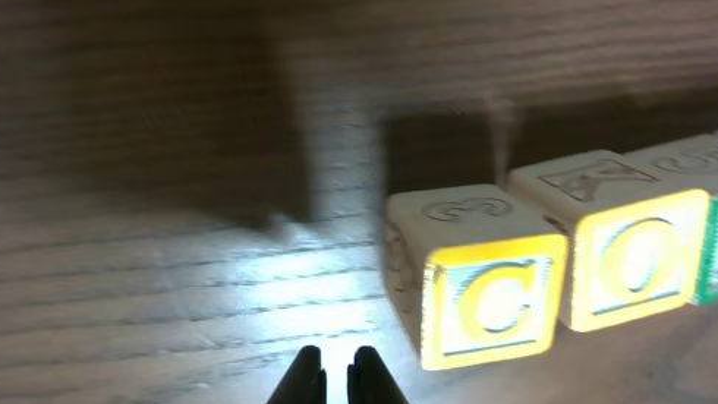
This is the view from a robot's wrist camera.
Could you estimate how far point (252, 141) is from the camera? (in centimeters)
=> approximately 10.7 cm
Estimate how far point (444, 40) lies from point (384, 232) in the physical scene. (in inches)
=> approximately 1.9 in
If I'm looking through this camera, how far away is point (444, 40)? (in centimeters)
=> approximately 10.9 cm
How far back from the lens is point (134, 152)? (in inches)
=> approximately 4.0 in
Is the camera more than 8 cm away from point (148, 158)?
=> yes
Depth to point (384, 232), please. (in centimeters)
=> approximately 12.4 cm
